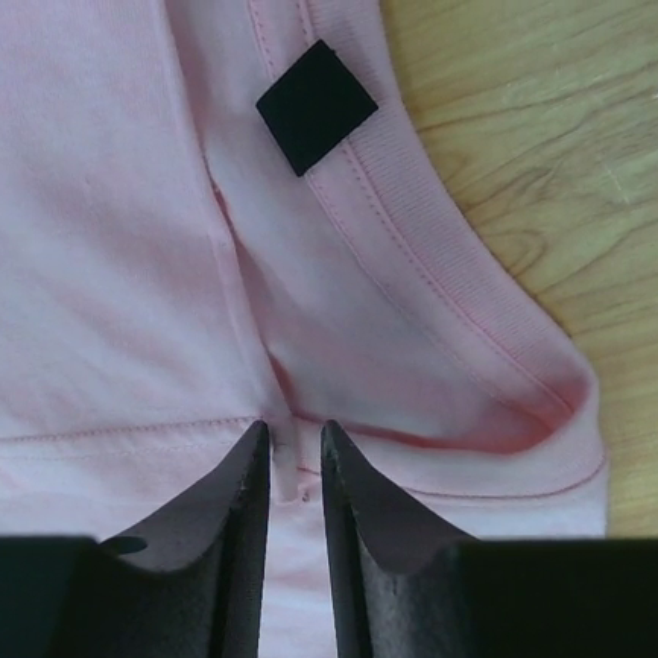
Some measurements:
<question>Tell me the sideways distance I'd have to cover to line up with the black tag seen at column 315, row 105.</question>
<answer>right 0.004 m</answer>
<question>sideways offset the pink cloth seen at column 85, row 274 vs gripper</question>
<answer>left 0.050 m</answer>
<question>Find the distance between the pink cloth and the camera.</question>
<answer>around 0.139 m</answer>
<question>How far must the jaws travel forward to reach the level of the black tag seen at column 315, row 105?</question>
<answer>around 0.027 m</answer>
